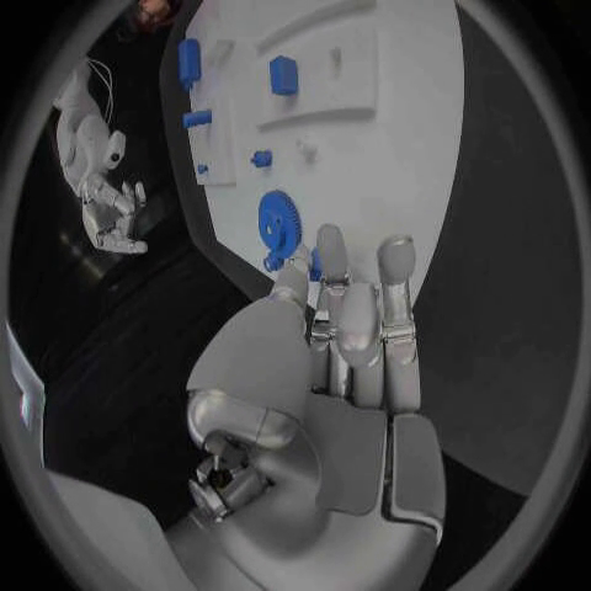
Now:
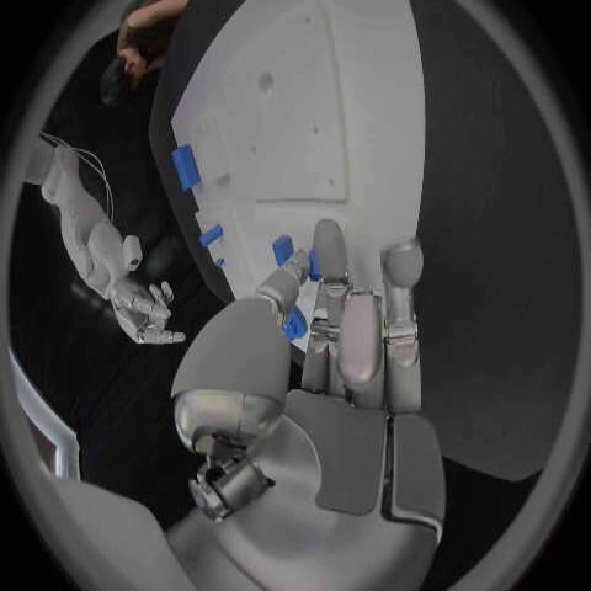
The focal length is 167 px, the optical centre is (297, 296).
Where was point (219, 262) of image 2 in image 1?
[201, 169]
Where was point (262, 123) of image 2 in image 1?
out of view
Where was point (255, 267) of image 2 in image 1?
[240, 155]
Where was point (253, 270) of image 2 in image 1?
[236, 161]
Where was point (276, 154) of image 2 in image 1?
out of view
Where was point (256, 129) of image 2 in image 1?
out of view
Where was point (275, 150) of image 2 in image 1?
out of view
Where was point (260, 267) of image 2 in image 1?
[246, 151]
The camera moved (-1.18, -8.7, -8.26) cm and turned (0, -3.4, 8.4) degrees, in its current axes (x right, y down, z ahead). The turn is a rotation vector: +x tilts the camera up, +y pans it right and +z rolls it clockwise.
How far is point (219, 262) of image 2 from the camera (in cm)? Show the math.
Same point in image 1: (201, 169)
Lens distortion: too large to triangulate
Depth ≈ 29.9 cm
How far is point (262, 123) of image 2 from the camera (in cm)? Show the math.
Same point in image 1: out of view, so can't triangulate
Depth ≈ 11.1 cm
